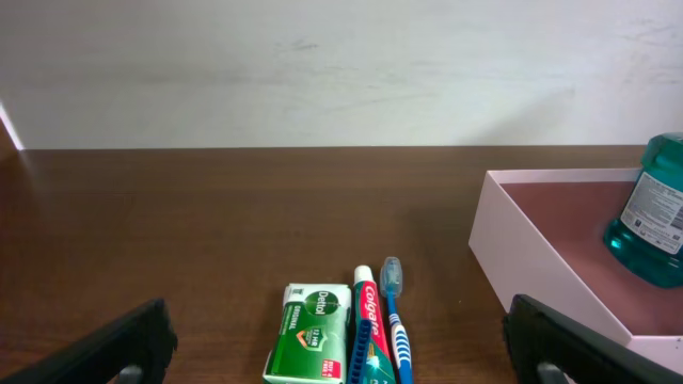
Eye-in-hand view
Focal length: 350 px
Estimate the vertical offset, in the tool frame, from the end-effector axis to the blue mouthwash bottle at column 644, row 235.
10.9 centimetres down
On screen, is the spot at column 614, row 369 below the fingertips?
Yes
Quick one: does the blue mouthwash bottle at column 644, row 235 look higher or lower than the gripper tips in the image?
Higher
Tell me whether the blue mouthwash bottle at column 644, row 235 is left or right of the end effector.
Right
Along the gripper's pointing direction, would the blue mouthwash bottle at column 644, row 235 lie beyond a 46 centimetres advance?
No
